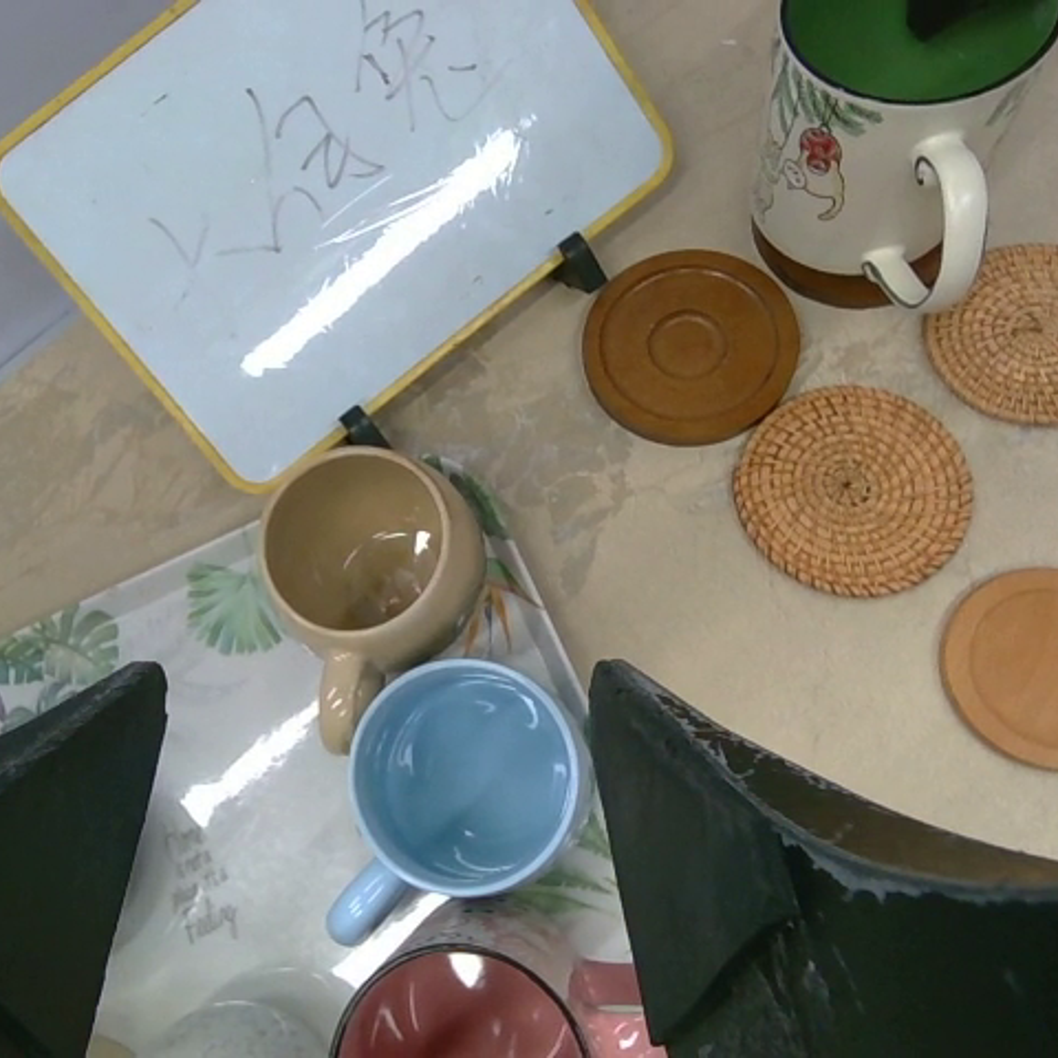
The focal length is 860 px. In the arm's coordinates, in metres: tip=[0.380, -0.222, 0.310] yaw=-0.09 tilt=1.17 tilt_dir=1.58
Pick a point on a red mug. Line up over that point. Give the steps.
Red mug: at (488, 979)
Spot straight below the gripper: (534, 775)
Offset right in the image ≈ -0.008 m
Offset up in the image ≈ -0.071 m
Image right, in the arm's axes = (cos(yaw), sin(yaw)) = (cos(-0.09), sin(-0.09)) = (0.996, -0.090)
Image up, in the arm's axes = (-sin(yaw), cos(yaw)) = (0.090, 0.996)
Move = offset right · image right + offset up · image up = -0.008 · (0.996, -0.090) + (-0.071) · (0.090, 0.996) = (-0.014, -0.070) m
New position = tip + move = (0.380, -0.222) + (-0.014, -0.070) = (0.366, -0.292) m
Length of the move = √((-0.014)² + (-0.070)²) = 0.071 m
Lined up before the move (within 0.02 m)? 0.071 ≥ 0.02, so no
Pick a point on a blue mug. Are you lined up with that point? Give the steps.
Blue mug: at (468, 761)
Spot straight below the gripper: (534, 775)
Offset right in the image ≈ -0.031 m
Offset up in the image ≈ 0.007 m
Image right, in the arm's axes = (cos(yaw), sin(yaw)) = (cos(-0.09), sin(-0.09)) = (0.996, -0.090)
Image up, in the arm's axes = (-sin(yaw), cos(yaw)) = (0.090, 0.996)
Move = offset right · image right + offset up · image up = -0.031 · (0.996, -0.090) + 0.007 · (0.090, 0.996) = (-0.030, 0.010) m
New position = tip + move = (0.380, -0.222) + (-0.030, 0.010) = (0.350, -0.212) m
Length of the move = √((-0.030)² + 0.010²) = 0.032 m
Lined up (within 0.02 m)? 0.032 ≥ 0.02, so no
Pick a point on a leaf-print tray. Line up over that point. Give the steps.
Leaf-print tray: at (247, 849)
Spot straight below the gripper: (534, 775)
Offset right in the image ≈ -0.144 m
Offset up in the image ≈ -0.033 m
Image right, in the arm's axes = (cos(yaw), sin(yaw)) = (cos(-0.09), sin(-0.09)) = (0.996, -0.090)
Image up, in the arm's axes = (-sin(yaw), cos(yaw)) = (0.090, 0.996)
Move = offset right · image right + offset up · image up = -0.144 · (0.996, -0.090) + (-0.033) · (0.090, 0.996) = (-0.146, -0.020) m
New position = tip + move = (0.380, -0.222) + (-0.146, -0.020) = (0.234, -0.242) m
Length of the move = √((-0.146)² + (-0.020)²) = 0.147 m
Lined up before the move (within 0.02 m)? 0.147 ≥ 0.02, so no
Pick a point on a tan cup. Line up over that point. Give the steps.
Tan cup: at (371, 541)
Spot straight below the gripper: (534, 775)
Offset right in the image ≈ -0.078 m
Offset up in the image ≈ 0.117 m
Image right, in the arm's axes = (cos(yaw), sin(yaw)) = (cos(-0.09), sin(-0.09)) = (0.996, -0.090)
Image up, in the arm's axes = (-sin(yaw), cos(yaw)) = (0.090, 0.996)
Move = offset right · image right + offset up · image up = -0.078 · (0.996, -0.090) + 0.117 · (0.090, 0.996) = (-0.067, 0.124) m
New position = tip + move = (0.380, -0.222) + (-0.067, 0.124) = (0.313, -0.098) m
Length of the move = √((-0.067)² + 0.124²) = 0.141 m
Lined up before the move (within 0.02 m)? 0.141 ≥ 0.02, so no
